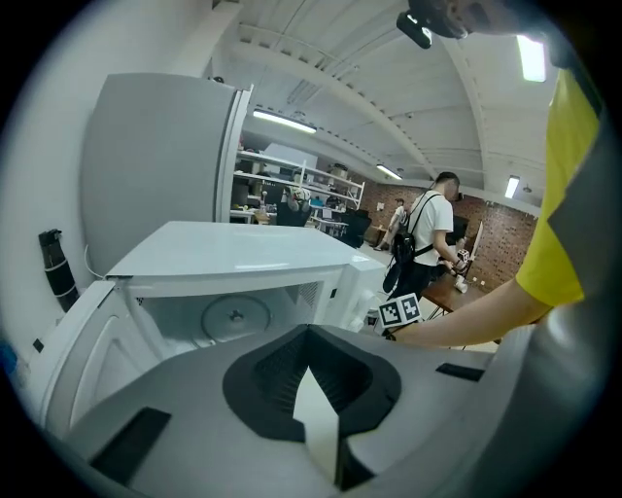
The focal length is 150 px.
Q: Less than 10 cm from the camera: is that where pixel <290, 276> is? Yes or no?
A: no
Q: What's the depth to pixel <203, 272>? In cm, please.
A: The depth is 14.5 cm.
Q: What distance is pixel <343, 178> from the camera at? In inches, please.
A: It's about 145.1 in away.
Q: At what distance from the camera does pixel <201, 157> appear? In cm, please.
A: Estimated at 36.8 cm.
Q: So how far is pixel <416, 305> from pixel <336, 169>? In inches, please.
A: I'd say 157.7 in.
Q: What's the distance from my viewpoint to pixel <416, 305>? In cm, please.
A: Maybe 30.5 cm.
